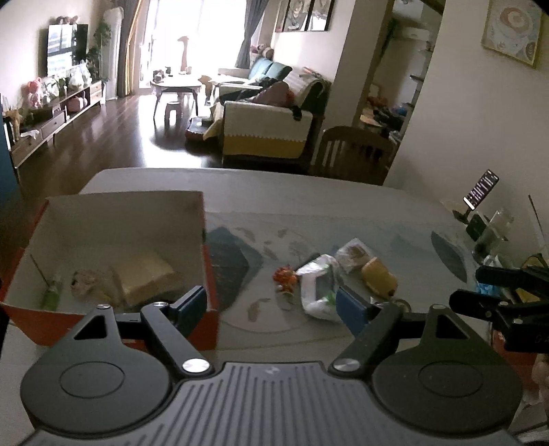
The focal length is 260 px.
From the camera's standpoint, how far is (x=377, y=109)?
131.07 inches

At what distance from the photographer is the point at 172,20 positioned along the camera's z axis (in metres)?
2.980

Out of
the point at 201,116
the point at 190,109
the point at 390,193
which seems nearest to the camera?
the point at 390,193

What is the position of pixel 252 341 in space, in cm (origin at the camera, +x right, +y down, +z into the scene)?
(-2.5, 15.0, 32.0)

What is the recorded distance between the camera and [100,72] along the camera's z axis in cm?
283.9

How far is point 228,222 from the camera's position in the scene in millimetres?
491

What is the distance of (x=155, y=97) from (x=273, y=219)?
4.250m

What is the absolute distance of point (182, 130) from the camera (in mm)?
2675

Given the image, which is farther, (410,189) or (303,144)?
(303,144)

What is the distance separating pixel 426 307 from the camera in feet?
1.362

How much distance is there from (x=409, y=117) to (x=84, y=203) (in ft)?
10.687

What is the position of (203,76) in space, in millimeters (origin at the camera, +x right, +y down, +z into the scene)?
(-1030, -2309, 3296)

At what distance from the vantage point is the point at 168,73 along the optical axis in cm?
298.0

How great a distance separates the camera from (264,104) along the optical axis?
187.6cm

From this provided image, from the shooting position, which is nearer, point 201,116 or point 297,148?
point 297,148

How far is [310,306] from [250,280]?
4.16 inches

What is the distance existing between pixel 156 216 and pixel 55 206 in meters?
0.181

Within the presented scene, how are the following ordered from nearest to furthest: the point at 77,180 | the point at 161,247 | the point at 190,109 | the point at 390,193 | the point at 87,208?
the point at 87,208 < the point at 161,247 < the point at 390,193 < the point at 77,180 < the point at 190,109

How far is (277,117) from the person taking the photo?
1.792 meters

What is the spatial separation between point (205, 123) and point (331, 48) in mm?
1494

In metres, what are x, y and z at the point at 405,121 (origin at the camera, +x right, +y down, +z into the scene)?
(1.668, -1.347, 2.697)

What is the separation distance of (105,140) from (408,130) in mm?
2784

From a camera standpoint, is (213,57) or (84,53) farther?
(213,57)
